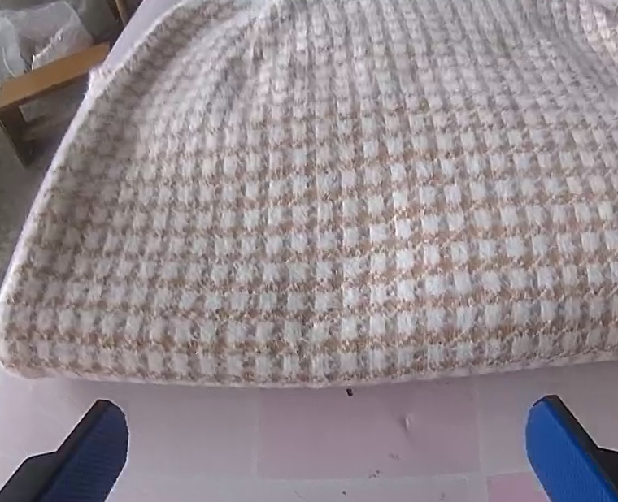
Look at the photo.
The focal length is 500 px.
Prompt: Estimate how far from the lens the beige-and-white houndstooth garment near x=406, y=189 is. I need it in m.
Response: 0.207

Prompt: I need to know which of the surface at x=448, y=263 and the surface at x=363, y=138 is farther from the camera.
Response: surface at x=363, y=138

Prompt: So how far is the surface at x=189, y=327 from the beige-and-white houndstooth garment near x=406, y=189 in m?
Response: 0.106

